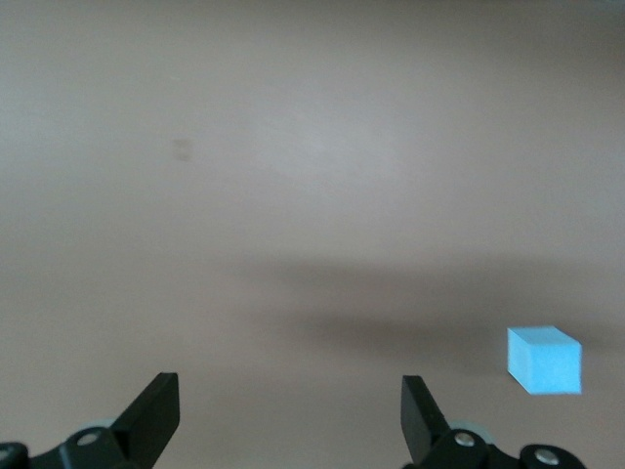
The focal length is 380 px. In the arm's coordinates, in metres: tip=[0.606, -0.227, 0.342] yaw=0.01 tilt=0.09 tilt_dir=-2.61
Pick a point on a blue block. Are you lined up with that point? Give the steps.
Blue block: pixel (543, 356)
Spot straight below the gripper: (328, 250)
Error right in the picture ≈ 0.270 m
Error up in the picture ≈ -0.134 m
Picture right, in the arm's axes = (cos(yaw), sin(yaw)) = (cos(0.01), sin(0.01)) = (1.000, 0.010)
Picture up, in the arm's axes = (-sin(yaw), cos(yaw)) = (-0.010, 1.000)
Move = error right × picture right + error up × picture up = 0.270 × (1.000, 0.010) + (-0.134) × (-0.010, 1.000) = (0.271, -0.131) m
Goal = tip + move = (0.606, -0.227) + (0.271, -0.131) = (0.877, -0.358) m
Length of the move = √(0.271² + (-0.131)²) = 0.301 m
Lined up (within 0.02 m)? 0.301 ≥ 0.02, so no
